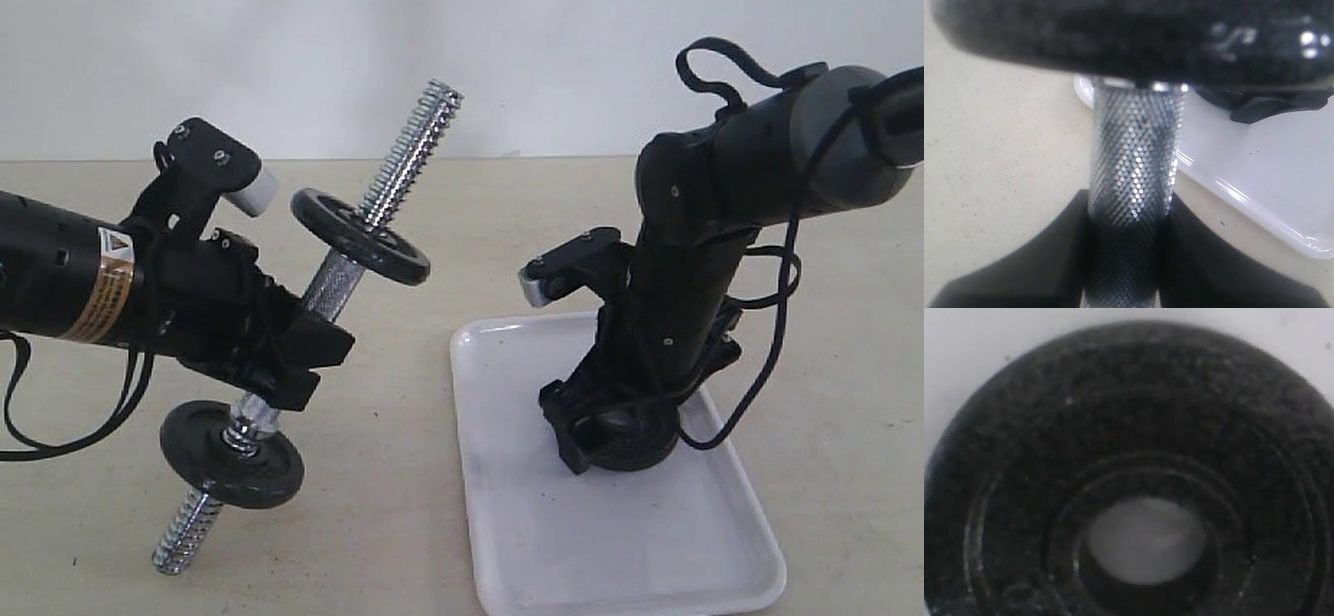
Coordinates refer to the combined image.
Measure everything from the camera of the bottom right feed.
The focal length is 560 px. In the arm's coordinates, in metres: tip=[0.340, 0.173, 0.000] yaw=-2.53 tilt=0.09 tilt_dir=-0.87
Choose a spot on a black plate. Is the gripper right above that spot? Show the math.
Black plate: at (1145, 428)
Where the gripper would land: (1150, 563)
Error right in the image: about -0.001 m
Error up in the image: about 0.033 m
Image right, in the arm's axes = (cos(yaw), sin(yaw)) = (cos(-2.53), sin(-2.53)) = (-0.819, -0.574)
Image up, in the arm's axes = (-sin(yaw), cos(yaw)) = (0.574, -0.819)
Move = error right * image right + error up * image up = -0.001 * (-0.819, -0.574) + 0.033 * (0.574, -0.819) = (0.020, -0.026) m
Goal = tip + move = (0.340, 0.173) + (0.020, -0.026) = (0.360, 0.147) m
Distance to move = sqrt(0.020^2 + (-0.026)^2) = 0.033 m
Lined up (within 0.02 m)? 0.033 >= 0.02, so no
